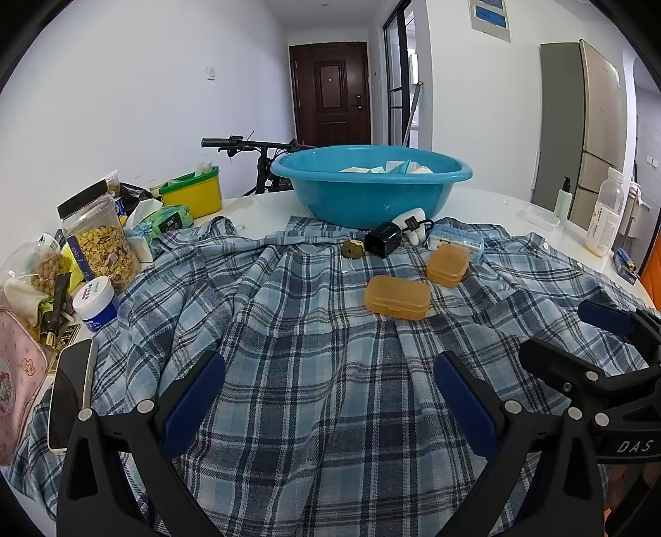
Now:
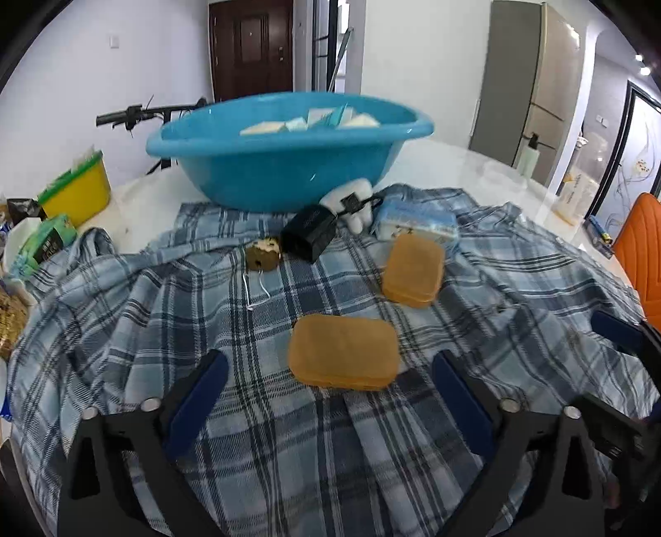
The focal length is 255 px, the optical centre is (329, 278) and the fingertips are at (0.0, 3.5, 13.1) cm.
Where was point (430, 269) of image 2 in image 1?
[458, 262]
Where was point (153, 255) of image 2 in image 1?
[278, 238]
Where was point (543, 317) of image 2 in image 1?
[541, 299]
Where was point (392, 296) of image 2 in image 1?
[432, 277]
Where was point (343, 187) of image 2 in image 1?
[407, 212]
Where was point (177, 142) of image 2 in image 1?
[292, 169]
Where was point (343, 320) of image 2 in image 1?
[398, 280]
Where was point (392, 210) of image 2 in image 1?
[439, 231]
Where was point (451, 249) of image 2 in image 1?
[478, 258]
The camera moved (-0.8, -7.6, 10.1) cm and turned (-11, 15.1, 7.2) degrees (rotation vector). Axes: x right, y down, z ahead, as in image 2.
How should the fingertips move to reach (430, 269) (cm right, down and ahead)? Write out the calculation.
Same point in image 1: (458, 262)
Lens distortion: small
With the camera's turn undone = (458, 262) rotated by (11, -15.1, -7.2) degrees = (379, 204)
Shift in y = 204 - 269 = -65 px
Pixels from centre = 204 - 278 = -74 px
Depth = (focal length · move down - pixels from centre · move ahead) / shift = (255 · (-7.6) - (-74) · 10.1) / (-65) = (-1938 - (-747.4)) / (-65) = -1190.6 / (-65) = 18.3 cm
Right of the camera ≈ 7.7 cm
Down from the camera ≈ -0.8 cm
From the fingertips = (right, down, depth) - fingertips = (7.7, -0.8, 18.3) - (0.0, 3.5, 13.1) = (7.7, -4.3, 5.2) cm
Between the fingers? no
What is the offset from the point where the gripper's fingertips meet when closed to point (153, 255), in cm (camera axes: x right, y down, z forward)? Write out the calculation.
Same point in image 1: (278, 238)
Lens distortion: significant, but it mostly cancels in the depth
With the camera's turn undone = (278, 238) rotated by (11, -15.1, -7.2) degrees = (189, 191)
Shift in y = 191 - 255 = -64 px
Pixels from centre = 191 - 278 = -87 px
Depth = (focal length · move down - pixels from centre · move ahead) / shift = (255 · (-7.6) - (-87) · 10.1) / (-64) = (-1938 - (-878.7)) / (-64) = -1059.3 / (-64) = 16.6 cm
Right of the camera ≈ -13.9 cm
Down from the camera ≈ -1.9 cm
From the fingertips = (right, down, depth) - fingertips = (-13.9, -1.9, 16.6) - (0.0, 3.5, 13.1) = (-13.9, -5.4, 3.5) cm
Between the fingers? no
